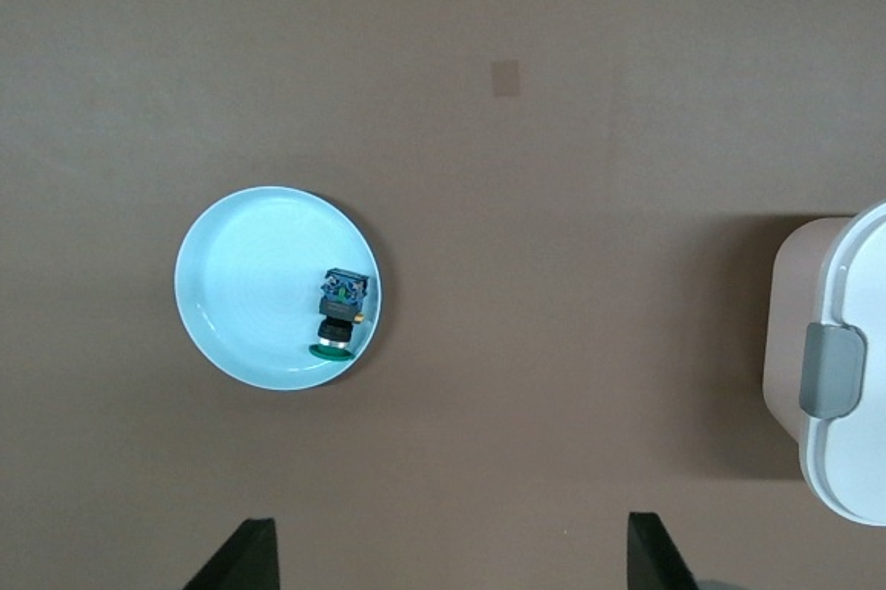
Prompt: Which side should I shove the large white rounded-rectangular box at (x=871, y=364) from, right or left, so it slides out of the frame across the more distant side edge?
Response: Right.

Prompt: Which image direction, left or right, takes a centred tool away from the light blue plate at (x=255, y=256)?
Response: Right.

